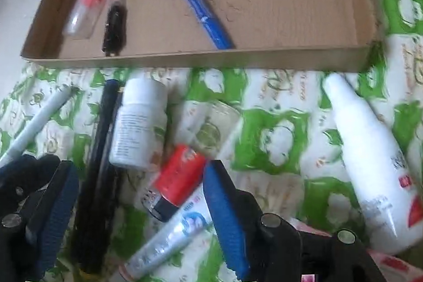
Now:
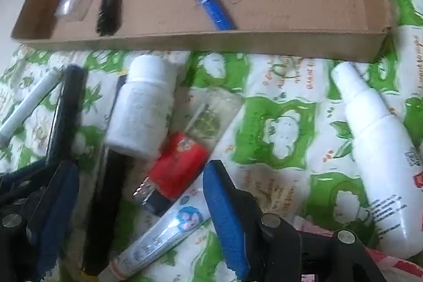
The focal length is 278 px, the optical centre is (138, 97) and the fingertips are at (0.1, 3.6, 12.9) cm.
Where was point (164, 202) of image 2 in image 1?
[169, 209]
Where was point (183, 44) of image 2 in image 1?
[184, 61]
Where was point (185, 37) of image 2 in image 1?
[186, 56]
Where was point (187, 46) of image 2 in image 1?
[188, 63]
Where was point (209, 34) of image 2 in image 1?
[208, 53]
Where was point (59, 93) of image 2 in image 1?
[70, 108]
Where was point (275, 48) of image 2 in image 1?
[270, 63]
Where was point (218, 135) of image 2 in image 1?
[219, 145]
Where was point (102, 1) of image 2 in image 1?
[107, 20]
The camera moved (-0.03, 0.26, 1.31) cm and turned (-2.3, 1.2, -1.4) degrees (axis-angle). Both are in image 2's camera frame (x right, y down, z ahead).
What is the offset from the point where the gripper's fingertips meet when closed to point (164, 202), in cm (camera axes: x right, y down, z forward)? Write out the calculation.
Same point in image 1: (169, 209)
Lens distortion: small
With the camera's turn undone = (169, 209) rotated by (2.3, -1.2, 1.4) degrees = (160, 197)
Shift in y = 197 - 202 = -5 px, too small to triangulate
Depth by eye: about 14.6 cm
Right of the camera: about 1.4 cm
Down from the camera: about 5.8 cm
From the fingertips = (right, down, depth) - fingertips = (1.4, 5.8, 14.6) - (0.1, 3.6, 12.9) = (1.3, 2.2, 1.7) cm
Between the fingers? no
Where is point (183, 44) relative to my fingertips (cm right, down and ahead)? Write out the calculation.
Same point in image 1: (184, 61)
Lens distortion: small
With the camera's turn undone = (184, 61) rotated by (2.3, -1.2, 1.4) degrees = (179, 51)
Shift in y = 51 - 44 = 7 px, too small to triangulate
Depth by eye: about 16.1 cm
Right of the camera = (x - centre x) * depth / focal length = (183 - 138) * 16.1 / 278 = 2.6 cm
Down from the camera = (y - centre y) * depth / focal length = (44 - 97) * 16.1 / 278 = -3.1 cm
From the fingertips = (right, down, depth) - fingertips = (2.6, -3.1, 16.1) - (0.1, 3.6, 12.9) = (2.5, -6.7, 3.2) cm
Between the fingers? no
